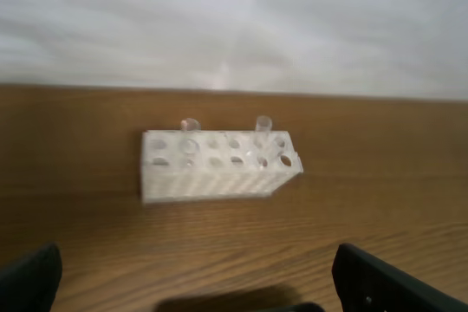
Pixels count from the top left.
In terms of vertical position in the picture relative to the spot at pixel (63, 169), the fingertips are further down.
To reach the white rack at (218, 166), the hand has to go right.
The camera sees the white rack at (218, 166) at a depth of 312 mm.
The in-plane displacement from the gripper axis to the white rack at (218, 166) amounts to 13 mm to the right and 75 mm down.
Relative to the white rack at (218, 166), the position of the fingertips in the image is lower.
